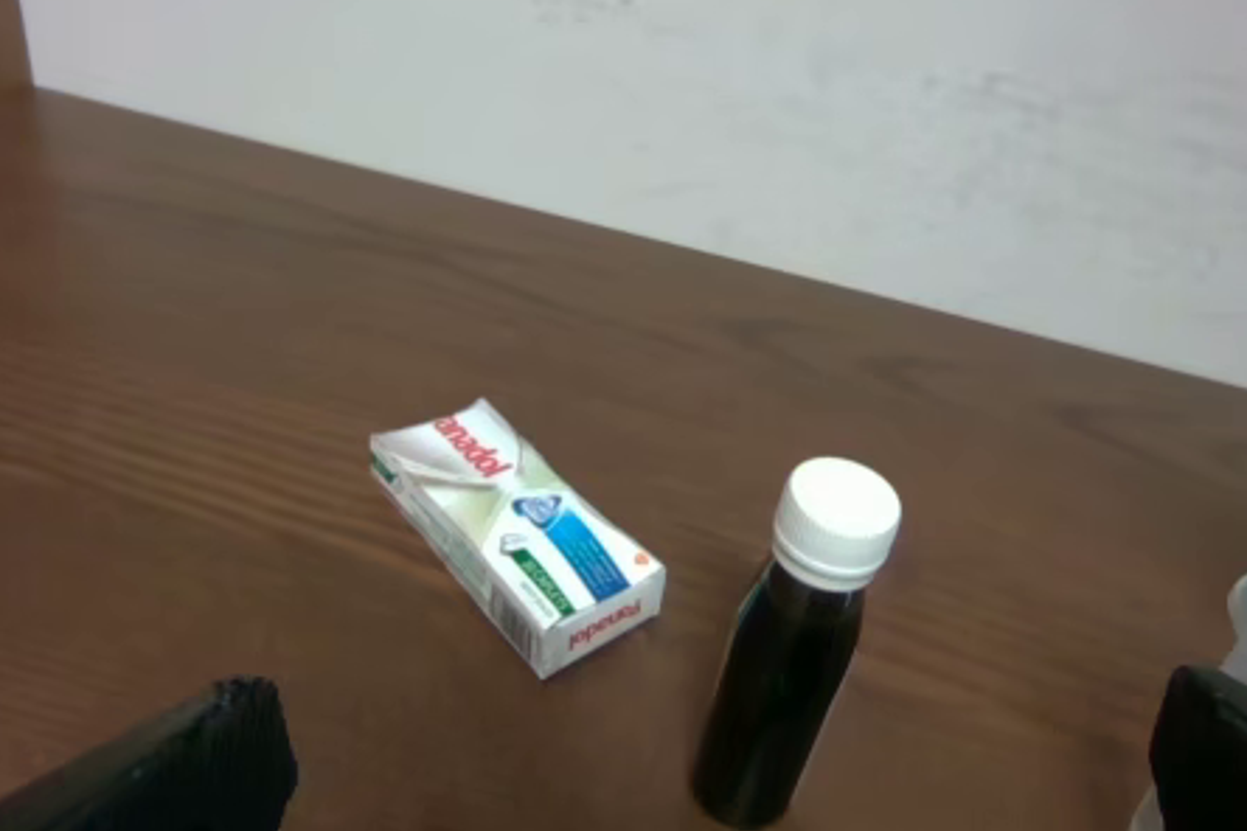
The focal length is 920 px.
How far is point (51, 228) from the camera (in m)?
0.479
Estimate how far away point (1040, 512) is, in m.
0.436
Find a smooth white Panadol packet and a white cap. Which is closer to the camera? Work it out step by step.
Smooth white Panadol packet: at (560, 576), depth ~ 29.5 cm
White cap: at (841, 503), depth ~ 22.2 cm
Compare the depths: 22.2 < 29.5
Answer: white cap
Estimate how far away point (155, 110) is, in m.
0.630
